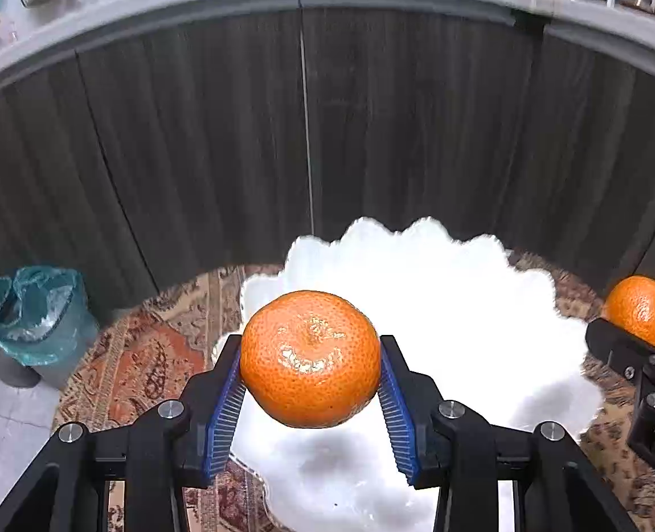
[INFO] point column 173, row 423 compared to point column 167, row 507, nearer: point column 167, row 507
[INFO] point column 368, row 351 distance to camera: 4 in
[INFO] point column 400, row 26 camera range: 19 in
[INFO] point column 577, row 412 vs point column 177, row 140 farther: point column 177, row 140
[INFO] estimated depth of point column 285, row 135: 23 in
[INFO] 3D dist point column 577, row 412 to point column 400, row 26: 23 in
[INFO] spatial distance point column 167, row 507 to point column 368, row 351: 3 in
